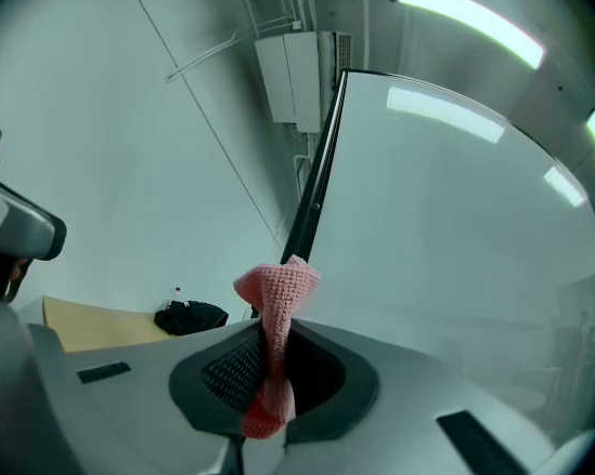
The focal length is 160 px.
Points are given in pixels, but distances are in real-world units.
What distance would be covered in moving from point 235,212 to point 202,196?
50.3 centimetres

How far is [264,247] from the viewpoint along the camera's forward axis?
8.432ft

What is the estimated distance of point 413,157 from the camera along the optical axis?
0.523ft

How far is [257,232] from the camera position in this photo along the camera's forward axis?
2184mm

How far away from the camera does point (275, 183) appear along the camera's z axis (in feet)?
8.067

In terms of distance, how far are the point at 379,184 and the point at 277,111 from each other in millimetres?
1831

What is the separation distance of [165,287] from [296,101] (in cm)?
196.0

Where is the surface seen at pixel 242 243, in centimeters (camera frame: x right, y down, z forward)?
(-65.2, 7.6, 185.6)

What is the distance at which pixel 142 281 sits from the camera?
72.9 cm

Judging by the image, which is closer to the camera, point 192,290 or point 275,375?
point 275,375

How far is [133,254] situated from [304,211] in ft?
3.515

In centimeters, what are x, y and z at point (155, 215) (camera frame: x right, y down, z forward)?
(-84.6, -13.8, 77.1)

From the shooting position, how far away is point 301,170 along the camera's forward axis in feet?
7.011

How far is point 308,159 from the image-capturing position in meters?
2.077

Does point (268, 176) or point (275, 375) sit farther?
point (268, 176)

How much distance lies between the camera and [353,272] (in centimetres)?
11.7

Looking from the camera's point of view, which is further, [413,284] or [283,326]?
[413,284]

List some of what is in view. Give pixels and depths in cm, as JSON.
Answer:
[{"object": "cloth", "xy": [276, 293], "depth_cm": 8.9}]
